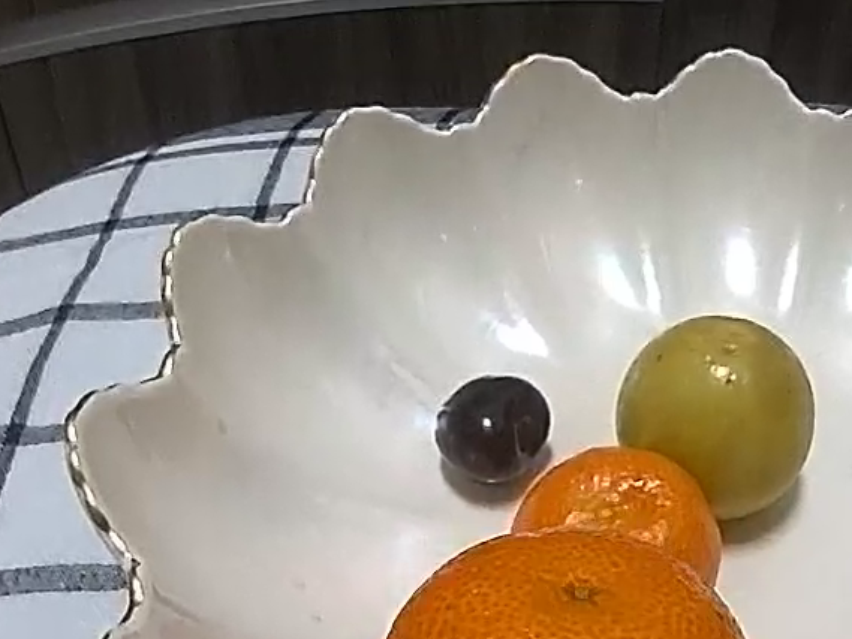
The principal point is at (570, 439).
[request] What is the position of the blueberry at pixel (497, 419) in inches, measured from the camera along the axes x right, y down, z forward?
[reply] -0.6, -0.3, 8.5
